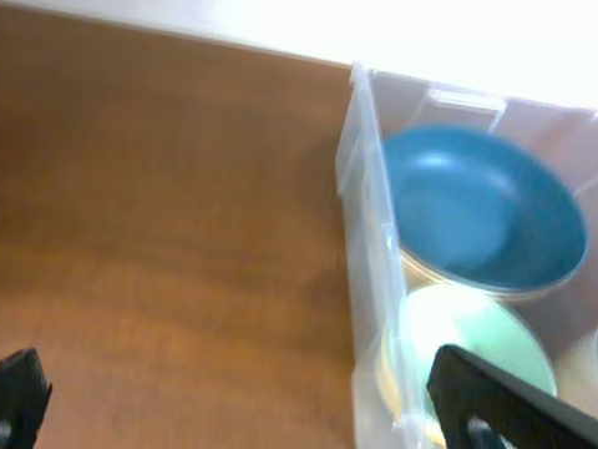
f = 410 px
The remaining forward travel before the fingers are even with the blue bowl at 488,216 is 12.9 in.
Measured against the claw, the blue bowl at 488,216 lies right.
